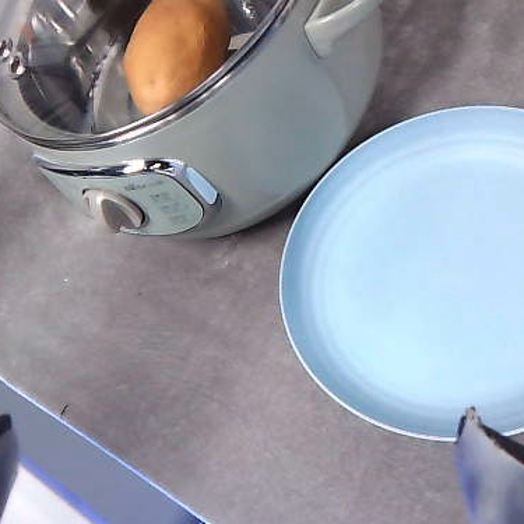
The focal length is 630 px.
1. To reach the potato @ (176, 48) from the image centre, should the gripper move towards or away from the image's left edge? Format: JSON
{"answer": "towards"}
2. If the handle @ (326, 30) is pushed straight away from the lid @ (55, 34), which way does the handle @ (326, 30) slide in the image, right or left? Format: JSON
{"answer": "right"}
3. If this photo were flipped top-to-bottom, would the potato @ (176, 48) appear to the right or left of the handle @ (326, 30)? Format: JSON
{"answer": "left"}
